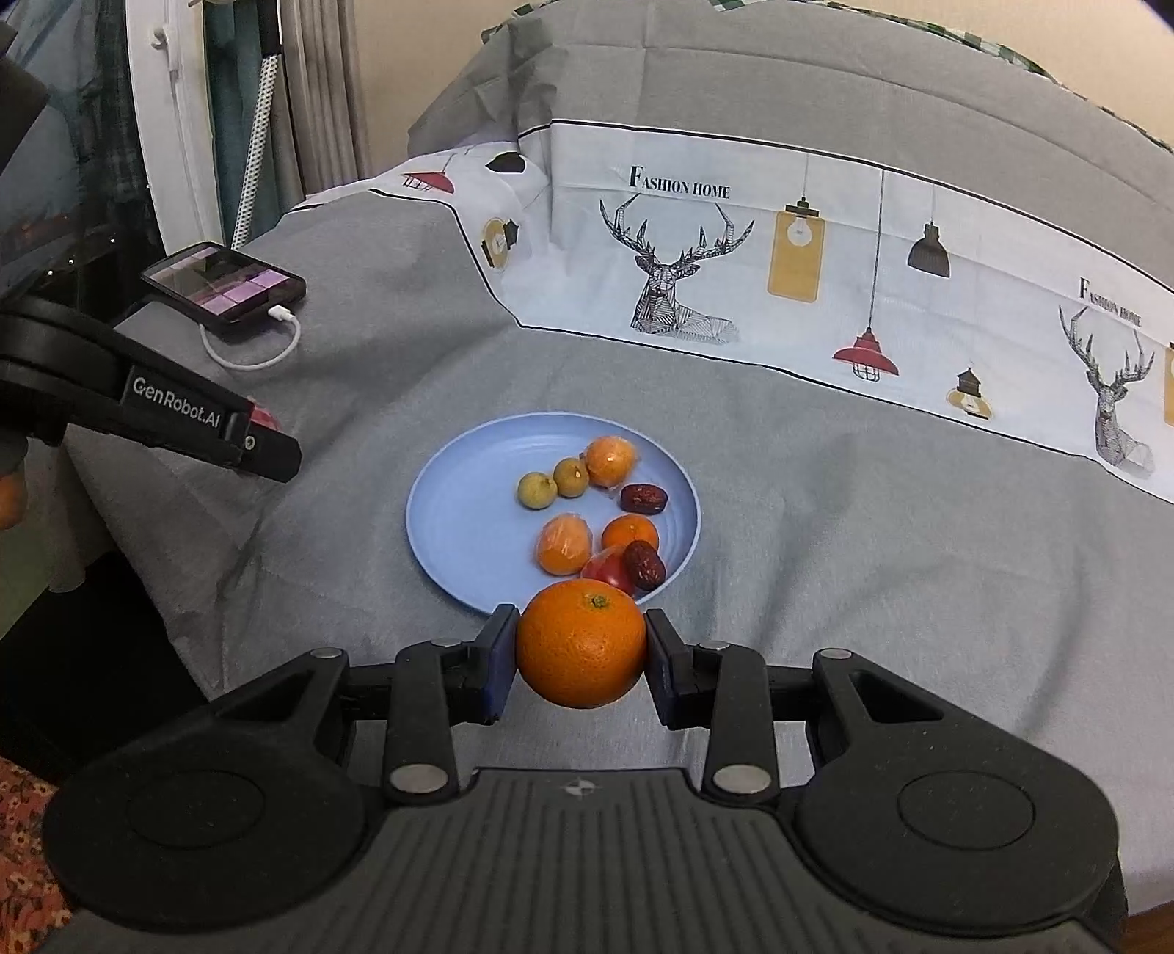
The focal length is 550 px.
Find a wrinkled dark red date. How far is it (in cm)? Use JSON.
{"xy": [637, 498], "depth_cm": 38.9}
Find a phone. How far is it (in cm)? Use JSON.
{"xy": [226, 289], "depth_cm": 31.8}
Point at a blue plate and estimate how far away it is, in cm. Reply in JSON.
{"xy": [470, 534], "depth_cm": 37.2}
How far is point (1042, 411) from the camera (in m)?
0.491
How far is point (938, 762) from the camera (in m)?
0.052
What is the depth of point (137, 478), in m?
0.241
